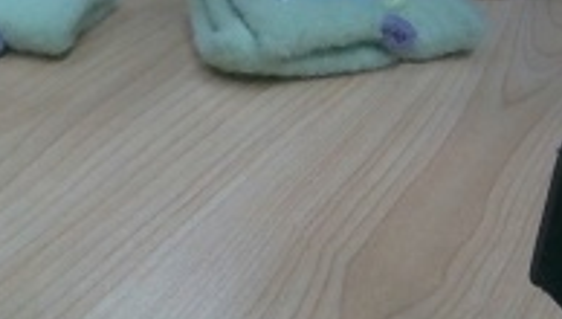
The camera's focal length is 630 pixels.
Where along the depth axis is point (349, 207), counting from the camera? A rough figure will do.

0.20 metres, roughly.

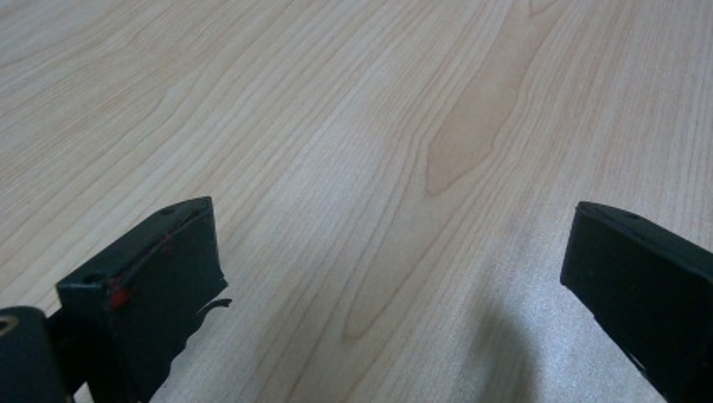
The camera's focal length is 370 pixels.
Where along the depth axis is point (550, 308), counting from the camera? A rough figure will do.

0.11 metres, roughly.

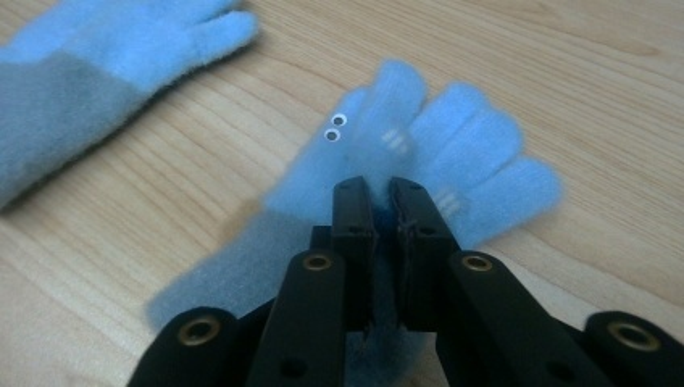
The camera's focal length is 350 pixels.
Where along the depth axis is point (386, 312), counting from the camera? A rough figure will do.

0.08 metres, roughly.

